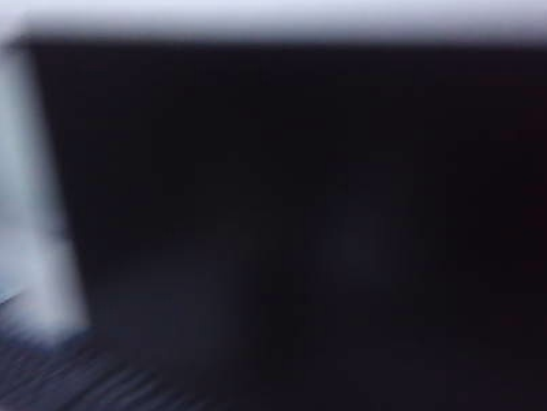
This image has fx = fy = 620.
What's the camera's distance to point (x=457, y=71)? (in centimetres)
31.9 cm
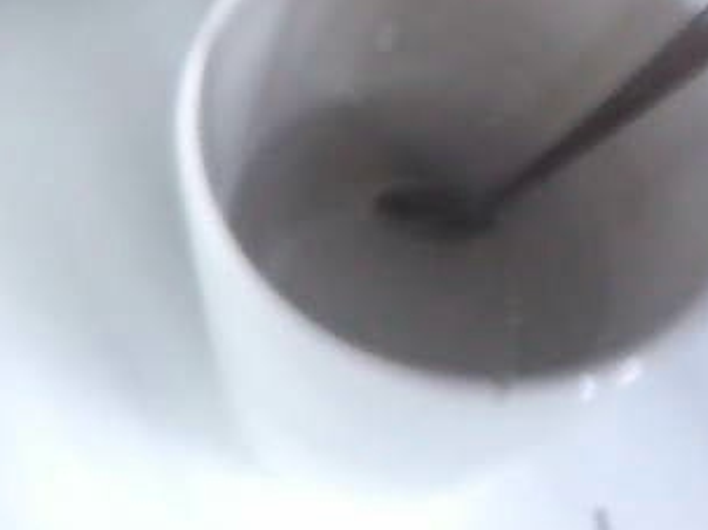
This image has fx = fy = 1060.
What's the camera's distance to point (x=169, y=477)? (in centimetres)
25.0 cm
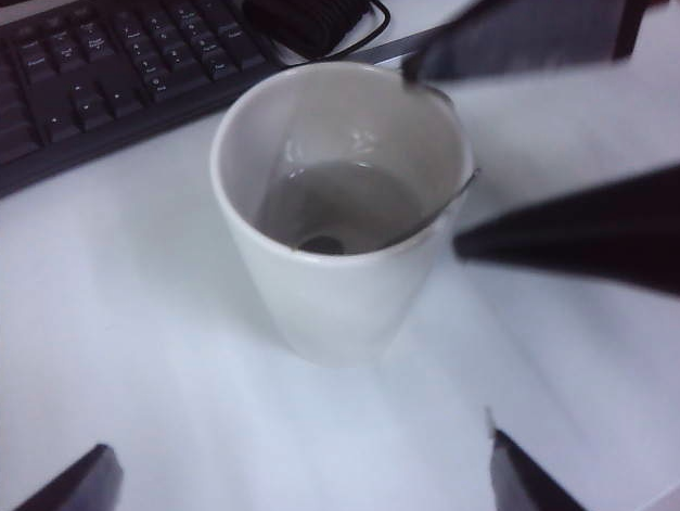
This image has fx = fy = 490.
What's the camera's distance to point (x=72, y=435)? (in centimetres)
23.5 cm
